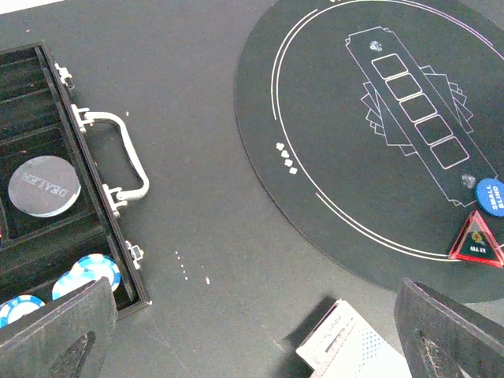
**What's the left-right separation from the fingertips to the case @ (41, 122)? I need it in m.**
0.218 meters left or so.

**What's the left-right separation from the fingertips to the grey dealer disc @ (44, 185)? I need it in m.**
0.201 meters left or so.

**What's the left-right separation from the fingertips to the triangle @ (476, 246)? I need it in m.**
0.249 meters right or so.

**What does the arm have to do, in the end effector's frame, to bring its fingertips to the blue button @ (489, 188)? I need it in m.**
Go 0.285 meters right, 0.087 meters down and 0.272 meters forward.

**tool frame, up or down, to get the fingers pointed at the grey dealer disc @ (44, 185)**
The gripper should go down.

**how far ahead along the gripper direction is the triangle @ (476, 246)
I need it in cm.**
Around 21.6 centimeters forward.

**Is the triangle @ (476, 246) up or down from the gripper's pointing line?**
For pointing at the triangle @ (476, 246), the required vertical shift in the gripper frame is down.

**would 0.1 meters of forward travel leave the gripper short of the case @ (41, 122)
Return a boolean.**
true

